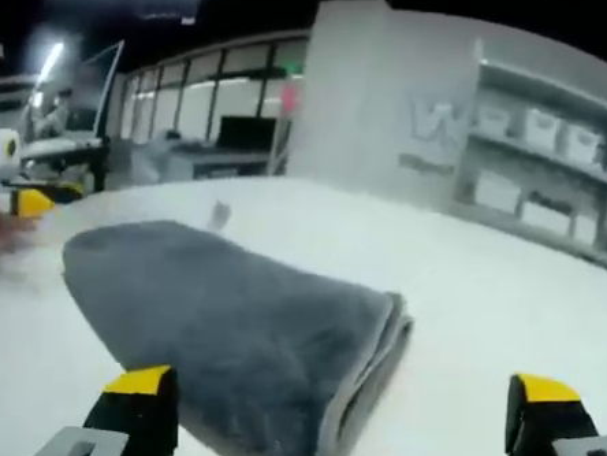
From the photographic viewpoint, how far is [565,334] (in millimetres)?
241

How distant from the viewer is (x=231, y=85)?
155.34 inches

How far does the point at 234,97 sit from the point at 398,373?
14.534 ft

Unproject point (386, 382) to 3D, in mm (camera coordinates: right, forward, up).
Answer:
(58, 184, -113)

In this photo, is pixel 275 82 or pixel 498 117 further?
pixel 275 82

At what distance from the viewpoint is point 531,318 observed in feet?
0.93

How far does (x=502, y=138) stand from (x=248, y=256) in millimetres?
2020

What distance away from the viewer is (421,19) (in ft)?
7.17

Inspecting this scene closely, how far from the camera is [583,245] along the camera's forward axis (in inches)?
56.21

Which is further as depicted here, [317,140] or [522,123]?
[317,140]

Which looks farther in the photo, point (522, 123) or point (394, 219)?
point (522, 123)

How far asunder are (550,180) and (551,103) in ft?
2.29

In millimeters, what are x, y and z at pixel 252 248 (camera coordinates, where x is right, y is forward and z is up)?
(-73, 406, -28)

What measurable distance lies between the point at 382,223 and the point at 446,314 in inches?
15.31

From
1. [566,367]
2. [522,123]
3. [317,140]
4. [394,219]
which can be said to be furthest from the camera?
[317,140]

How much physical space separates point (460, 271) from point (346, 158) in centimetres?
241.7

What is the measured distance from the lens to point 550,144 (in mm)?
1376

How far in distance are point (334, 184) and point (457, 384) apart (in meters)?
2.71

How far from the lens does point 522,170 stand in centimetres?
198.0

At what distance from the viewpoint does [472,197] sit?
2028 millimetres

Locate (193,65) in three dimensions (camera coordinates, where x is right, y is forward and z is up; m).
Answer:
(-1.983, 4.244, 2.833)

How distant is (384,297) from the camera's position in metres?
0.23

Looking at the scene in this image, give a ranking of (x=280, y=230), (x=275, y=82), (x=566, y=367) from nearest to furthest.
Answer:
(x=566, y=367) < (x=280, y=230) < (x=275, y=82)
